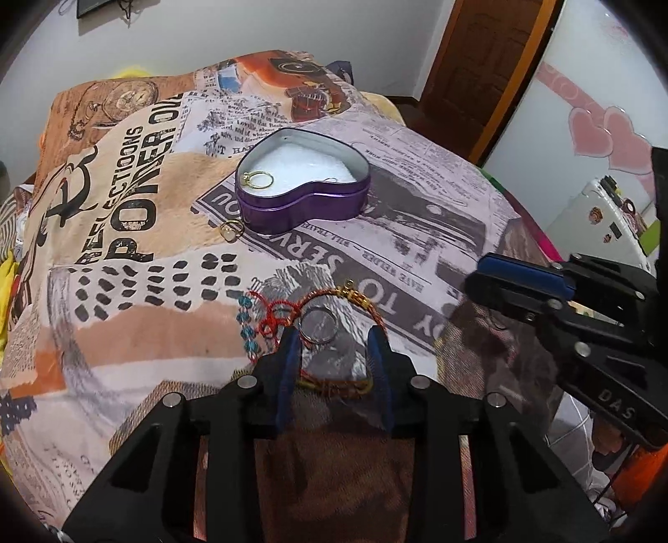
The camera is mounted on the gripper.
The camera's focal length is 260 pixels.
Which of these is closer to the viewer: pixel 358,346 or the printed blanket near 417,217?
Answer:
Pixel 358,346, by the look of it.
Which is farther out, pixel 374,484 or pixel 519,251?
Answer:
Pixel 519,251 lies farther out.
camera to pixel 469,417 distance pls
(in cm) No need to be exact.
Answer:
The depth is 6 centimetres.
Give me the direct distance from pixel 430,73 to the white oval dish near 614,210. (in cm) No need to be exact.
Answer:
I don't see any white oval dish in this image.
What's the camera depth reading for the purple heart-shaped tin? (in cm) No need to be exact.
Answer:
I'd estimate 18 centimetres.
